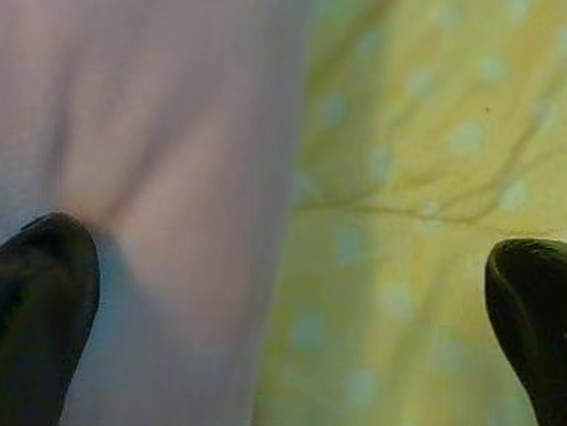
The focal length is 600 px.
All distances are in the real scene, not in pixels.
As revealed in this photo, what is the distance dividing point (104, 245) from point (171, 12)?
0.04 meters

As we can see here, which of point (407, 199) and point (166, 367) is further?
point (407, 199)

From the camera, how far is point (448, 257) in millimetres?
186

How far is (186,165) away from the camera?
0.354ft

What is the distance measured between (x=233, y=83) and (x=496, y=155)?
0.11 m

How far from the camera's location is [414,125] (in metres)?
0.19

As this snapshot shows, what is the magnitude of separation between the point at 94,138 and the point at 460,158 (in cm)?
12.5

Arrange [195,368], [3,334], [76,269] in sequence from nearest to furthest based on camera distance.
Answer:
[3,334] < [76,269] < [195,368]

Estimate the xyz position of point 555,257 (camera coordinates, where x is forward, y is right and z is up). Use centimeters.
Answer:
(9.2, 4.1, -0.7)

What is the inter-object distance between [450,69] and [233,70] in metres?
0.11

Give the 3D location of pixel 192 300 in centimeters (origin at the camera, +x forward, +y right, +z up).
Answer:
(11.2, -1.7, -1.6)

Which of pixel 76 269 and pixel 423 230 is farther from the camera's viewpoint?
pixel 423 230

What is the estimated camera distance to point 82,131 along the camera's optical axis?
99mm

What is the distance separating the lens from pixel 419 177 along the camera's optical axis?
18.6cm

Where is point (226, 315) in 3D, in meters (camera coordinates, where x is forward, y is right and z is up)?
(0.120, -0.012, -0.020)

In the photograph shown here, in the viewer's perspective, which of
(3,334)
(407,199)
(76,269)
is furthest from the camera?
(407,199)

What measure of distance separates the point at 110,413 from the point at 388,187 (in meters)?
0.11

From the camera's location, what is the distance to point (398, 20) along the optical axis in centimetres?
19.9

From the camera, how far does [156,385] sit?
0.356ft

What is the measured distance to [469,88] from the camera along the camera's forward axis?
199 millimetres

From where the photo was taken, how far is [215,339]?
118 millimetres

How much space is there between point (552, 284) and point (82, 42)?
0.08m

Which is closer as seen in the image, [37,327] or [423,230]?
[37,327]
